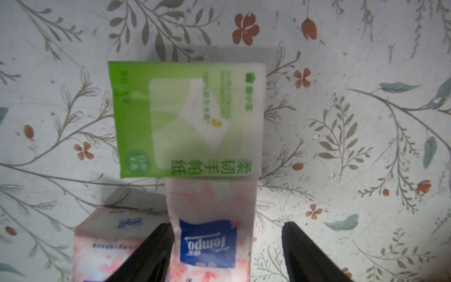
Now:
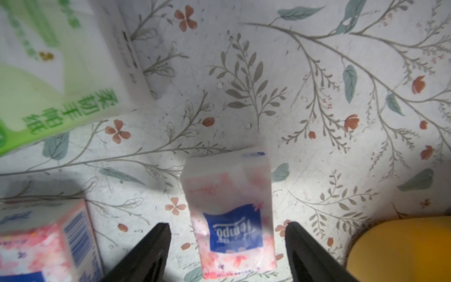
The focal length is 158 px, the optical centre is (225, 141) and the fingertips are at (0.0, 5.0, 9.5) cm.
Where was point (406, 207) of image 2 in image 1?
out of view
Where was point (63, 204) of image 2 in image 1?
[161, 215]
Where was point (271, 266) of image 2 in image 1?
out of view
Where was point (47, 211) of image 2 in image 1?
[152, 219]
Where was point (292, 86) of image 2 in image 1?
[377, 147]
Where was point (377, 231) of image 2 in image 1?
out of view
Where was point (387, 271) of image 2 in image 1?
out of view
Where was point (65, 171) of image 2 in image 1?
[159, 189]
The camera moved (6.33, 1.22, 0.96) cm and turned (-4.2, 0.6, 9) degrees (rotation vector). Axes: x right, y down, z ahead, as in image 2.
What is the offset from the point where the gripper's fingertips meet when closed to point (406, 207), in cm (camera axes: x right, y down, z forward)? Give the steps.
Same point in image 1: out of view, so can't triangulate
Depth by eye ~ 14.3 cm
Right of the camera ~ 16.5 cm
Down from the camera ~ 5.6 cm
Offset = (right, down, depth) - fingertips = (16.5, 5.6, 14.3) - (0.0, 5.0, 9.5) = (16.5, 0.6, 4.8) cm
Between the fingers? no
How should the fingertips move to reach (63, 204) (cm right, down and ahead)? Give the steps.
Same point in image 1: (161, 215)
Lens distortion: small
Corrected for the turn = (161, 215) rotated by (4.2, -0.6, -9) degrees = (172, 210)
Parallax in x = 172 - 63 = 109 px
Pixels from centre = 172 - 225 = -53 px
Depth = (focal length * move right - pixels from centre * move ahead) / parallax = (158 * 6.33 - (-53) * 0.96) / 109 = (1000.14 - (-50.88)) / 109 = 1051.02 / 109 = 9.6 cm
Right of the camera ~ -9.9 cm
Down from the camera ~ 3.6 cm
Offset = (right, down, depth) - fingertips = (-9.9, 3.6, 9.6) - (0.0, 5.0, 9.5) = (-9.9, -1.4, 0.1) cm
Between the fingers? no
